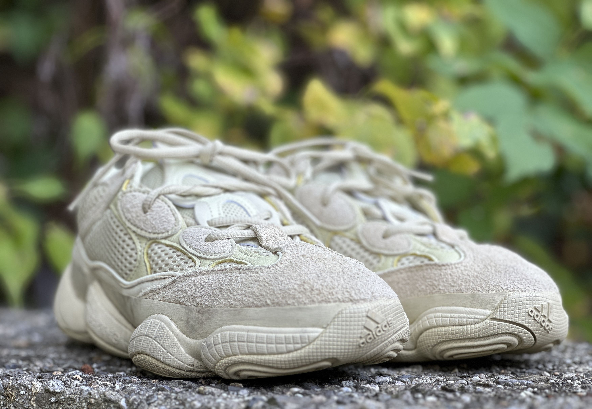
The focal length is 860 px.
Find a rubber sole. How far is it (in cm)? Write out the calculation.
Pixel: (234, 342)
Endpoints: (59, 325), (402, 347)
Span in the image = √((402 - 59)² + (347 - 325)²) = 344 px
Physical span ≈ 19.1 cm
Depth = focal length · physical span / span in the image = 860 · 19.1 / 344 = 47.8 cm
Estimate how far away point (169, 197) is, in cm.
55.7
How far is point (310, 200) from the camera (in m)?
0.626
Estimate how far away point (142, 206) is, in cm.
55.1
